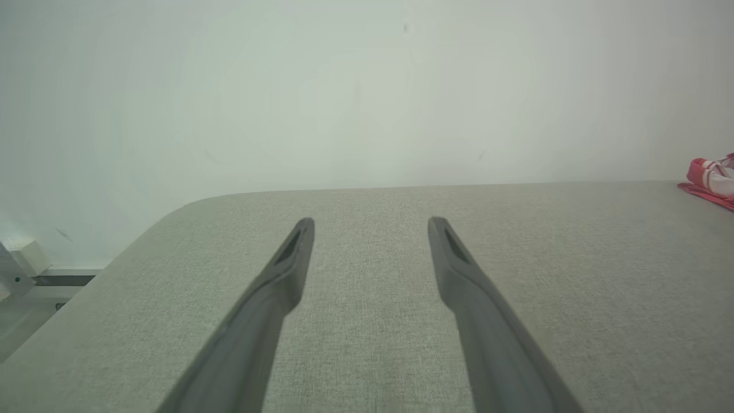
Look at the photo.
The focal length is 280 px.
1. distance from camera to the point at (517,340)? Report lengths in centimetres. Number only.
6.1
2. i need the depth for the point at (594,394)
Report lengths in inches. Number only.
7.0
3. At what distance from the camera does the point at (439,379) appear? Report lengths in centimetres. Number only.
19.0
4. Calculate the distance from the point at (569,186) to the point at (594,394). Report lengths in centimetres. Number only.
37.3
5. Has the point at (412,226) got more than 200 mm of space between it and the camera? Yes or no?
Yes
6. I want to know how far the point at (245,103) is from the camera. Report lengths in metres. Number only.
0.549
